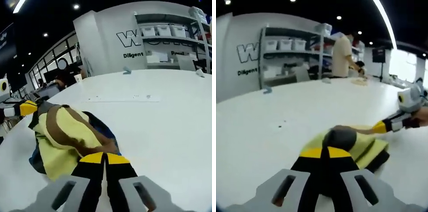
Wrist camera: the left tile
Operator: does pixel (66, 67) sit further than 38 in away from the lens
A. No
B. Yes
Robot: B.
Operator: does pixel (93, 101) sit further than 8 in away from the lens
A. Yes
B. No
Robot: A.
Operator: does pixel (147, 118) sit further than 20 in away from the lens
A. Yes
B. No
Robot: B.
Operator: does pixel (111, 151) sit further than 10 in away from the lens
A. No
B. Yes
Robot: A.
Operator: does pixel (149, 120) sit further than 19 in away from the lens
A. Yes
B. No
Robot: B.
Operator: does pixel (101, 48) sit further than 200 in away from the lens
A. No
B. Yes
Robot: A.
